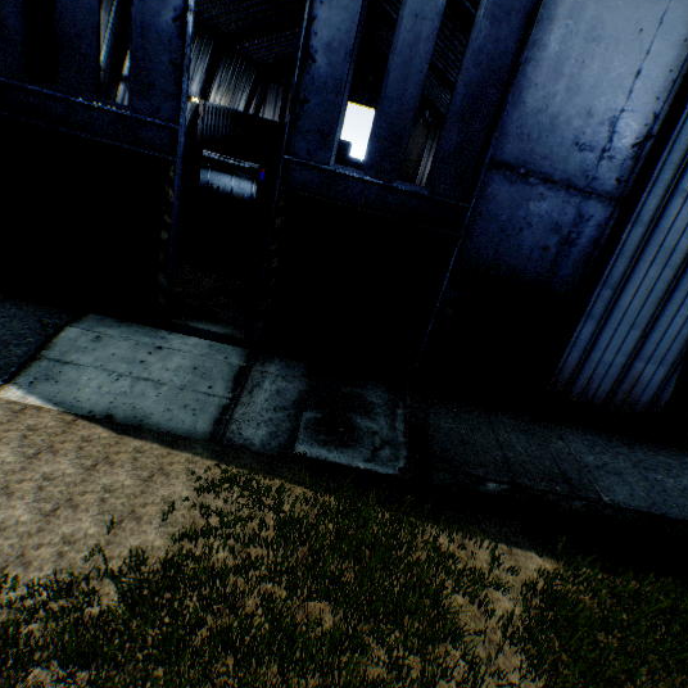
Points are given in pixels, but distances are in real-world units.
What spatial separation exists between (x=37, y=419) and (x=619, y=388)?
14.3 meters

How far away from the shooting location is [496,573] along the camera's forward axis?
7635 millimetres

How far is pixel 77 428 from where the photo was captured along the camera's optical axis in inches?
337

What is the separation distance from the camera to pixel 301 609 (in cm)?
639

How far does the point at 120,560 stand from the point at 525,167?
10.9 meters

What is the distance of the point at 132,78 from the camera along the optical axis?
29.3 ft

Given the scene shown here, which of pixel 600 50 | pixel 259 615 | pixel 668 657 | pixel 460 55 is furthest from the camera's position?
pixel 460 55

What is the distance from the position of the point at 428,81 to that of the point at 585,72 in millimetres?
36931

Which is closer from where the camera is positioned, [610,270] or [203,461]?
[203,461]

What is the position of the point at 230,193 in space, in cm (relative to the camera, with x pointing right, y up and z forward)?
(-713, 968, 2606)

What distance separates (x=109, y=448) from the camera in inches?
326

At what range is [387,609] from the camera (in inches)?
249

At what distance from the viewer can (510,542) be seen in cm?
814

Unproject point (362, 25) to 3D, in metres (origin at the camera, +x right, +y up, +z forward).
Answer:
(0.41, 6.66, 8.14)

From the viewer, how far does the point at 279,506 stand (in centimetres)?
781

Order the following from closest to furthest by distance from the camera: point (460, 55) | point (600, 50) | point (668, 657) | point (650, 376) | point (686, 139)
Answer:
point (668, 657)
point (600, 50)
point (686, 139)
point (650, 376)
point (460, 55)

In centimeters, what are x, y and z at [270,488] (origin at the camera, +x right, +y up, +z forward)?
(-132, -262, 783)

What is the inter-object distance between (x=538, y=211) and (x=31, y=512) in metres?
11.6

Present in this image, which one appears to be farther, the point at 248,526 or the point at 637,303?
the point at 637,303

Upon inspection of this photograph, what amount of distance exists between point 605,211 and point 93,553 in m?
12.3

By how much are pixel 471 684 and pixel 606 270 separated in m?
9.33

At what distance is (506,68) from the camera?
827 centimetres

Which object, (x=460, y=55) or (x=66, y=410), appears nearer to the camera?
(x=66, y=410)
